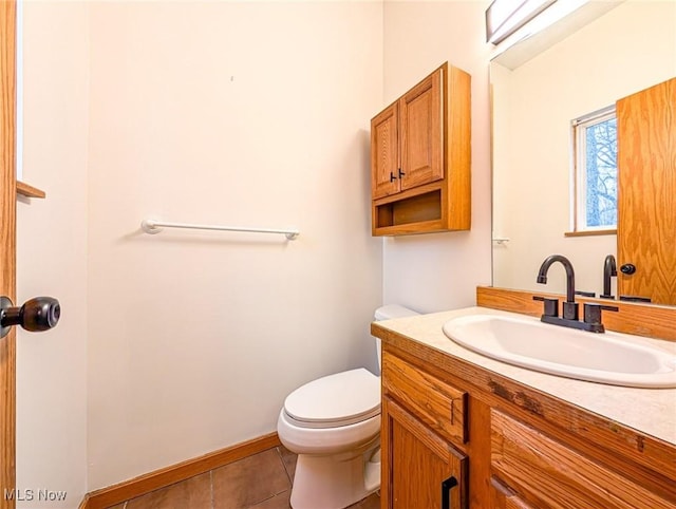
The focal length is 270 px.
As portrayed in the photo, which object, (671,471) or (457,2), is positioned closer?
(671,471)

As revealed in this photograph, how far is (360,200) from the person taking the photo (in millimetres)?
1716

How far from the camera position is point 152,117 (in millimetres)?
1179

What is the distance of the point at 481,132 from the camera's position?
1.15m

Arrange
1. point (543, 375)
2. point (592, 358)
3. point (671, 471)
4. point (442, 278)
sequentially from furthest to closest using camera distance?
point (442, 278) → point (592, 358) → point (543, 375) → point (671, 471)

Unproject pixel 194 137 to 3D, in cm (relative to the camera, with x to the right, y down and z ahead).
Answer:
(-66, -54, 126)

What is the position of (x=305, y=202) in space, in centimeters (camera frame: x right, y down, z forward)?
(-18, -29, 153)

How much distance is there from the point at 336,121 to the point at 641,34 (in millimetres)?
1227

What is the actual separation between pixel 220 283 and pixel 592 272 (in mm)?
1429

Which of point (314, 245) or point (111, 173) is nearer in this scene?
point (111, 173)

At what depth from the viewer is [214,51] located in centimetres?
130

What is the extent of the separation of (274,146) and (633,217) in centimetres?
142

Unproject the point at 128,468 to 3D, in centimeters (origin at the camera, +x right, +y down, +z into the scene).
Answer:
(-88, 90, 115)

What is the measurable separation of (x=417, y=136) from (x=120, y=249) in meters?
1.36

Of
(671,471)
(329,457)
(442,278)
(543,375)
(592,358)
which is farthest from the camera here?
(442,278)

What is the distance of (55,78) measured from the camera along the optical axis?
0.85 meters

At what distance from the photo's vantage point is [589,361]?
69 cm

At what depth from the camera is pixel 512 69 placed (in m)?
1.05

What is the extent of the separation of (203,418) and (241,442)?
24 centimetres

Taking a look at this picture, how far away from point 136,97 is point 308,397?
1454mm

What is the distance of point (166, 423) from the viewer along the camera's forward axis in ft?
4.00

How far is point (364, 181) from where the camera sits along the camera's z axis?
1.73 m

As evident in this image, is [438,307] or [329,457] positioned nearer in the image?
[329,457]
